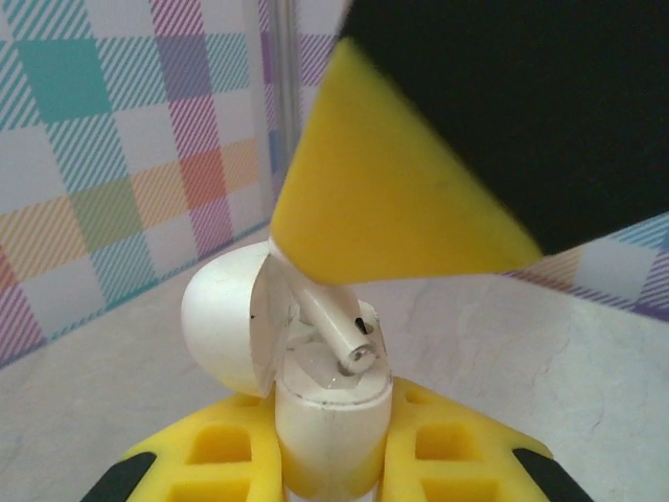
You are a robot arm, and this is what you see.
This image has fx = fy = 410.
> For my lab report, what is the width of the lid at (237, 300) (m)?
0.018 metres
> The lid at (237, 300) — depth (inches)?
2.5 inches
